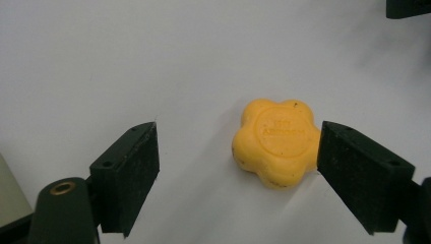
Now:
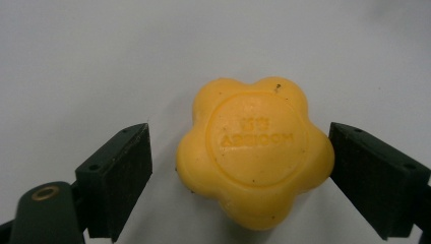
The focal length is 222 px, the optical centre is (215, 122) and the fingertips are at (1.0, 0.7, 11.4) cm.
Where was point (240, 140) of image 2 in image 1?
[274, 132]
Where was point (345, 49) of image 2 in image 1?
[340, 84]
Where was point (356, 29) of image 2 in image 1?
[348, 72]
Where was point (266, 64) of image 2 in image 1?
[286, 93]
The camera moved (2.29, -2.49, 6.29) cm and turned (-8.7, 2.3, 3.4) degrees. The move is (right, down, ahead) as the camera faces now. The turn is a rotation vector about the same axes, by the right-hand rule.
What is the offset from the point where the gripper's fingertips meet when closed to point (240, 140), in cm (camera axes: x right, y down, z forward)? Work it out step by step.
In image 1: (274, 132)
Lens distortion: small
Without the rotation = (274, 132) rotated by (8.7, -2.3, -3.4) degrees = (264, 95)
Shift in y = 95 - 140 = -45 px
Pixels from centre = 95 - 122 = -27 px
Depth = (focal length * move down - pixels from centre * move ahead) / shift = (222 * (-2.49) - (-27) * 6.29) / (-45) = (-552.78 - (-169.83)) / (-45) = -382.95 / (-45) = 8.5 cm
Right of the camera = (x - centre x) * depth / focal length = (240 - 215) * 8.5 / 222 = 1.0 cm
Down from the camera = (y - centre y) * depth / focal length = (140 - 122) * 8.5 / 222 = 0.7 cm
Offset = (right, down, depth) - fingertips = (1.0, 0.7, 8.5) - (1.0, 0.7, 11.4) = (0.0, 0.0, -2.9) cm
If I closed now, would that point be between the fingertips? maybe
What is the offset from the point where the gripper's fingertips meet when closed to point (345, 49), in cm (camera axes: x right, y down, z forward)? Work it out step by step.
In image 1: (340, 84)
Lens distortion: small
Without the rotation = (340, 84) rotated by (8.7, -2.3, -3.4) degrees = (330, 42)
Shift in x = 330 - 345 = -15 px
Pixels from centre = 330 - 215 = 115 px
Depth = (focal length * move right - pixels from centre * move ahead) / shift = (222 * 2.29 - 115 * 6.29) / (-15) = (508.38 - 723.35) / (-15) = -214.97 / (-15) = 14.3 cm
Right of the camera = (x - centre x) * depth / focal length = (345 - 215) * 14.3 / 222 = 8.4 cm
Down from the camera = (y - centre y) * depth / focal length = (49 - 122) * 14.3 / 222 = -4.7 cm
Offset = (right, down, depth) - fingertips = (8.4, -4.7, 14.3) - (1.0, 0.7, 11.4) = (7.4, -5.4, 2.9) cm
If I closed now, would that point be between the fingertips? no
